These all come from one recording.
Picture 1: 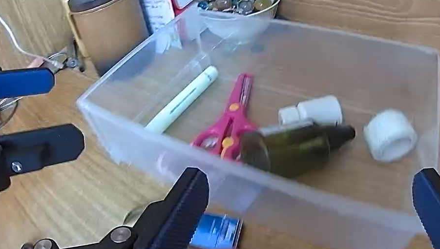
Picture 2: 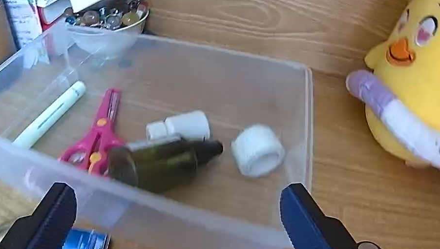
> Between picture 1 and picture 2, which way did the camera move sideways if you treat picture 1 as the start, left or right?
right
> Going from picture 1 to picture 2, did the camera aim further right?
yes
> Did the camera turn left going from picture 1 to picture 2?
no
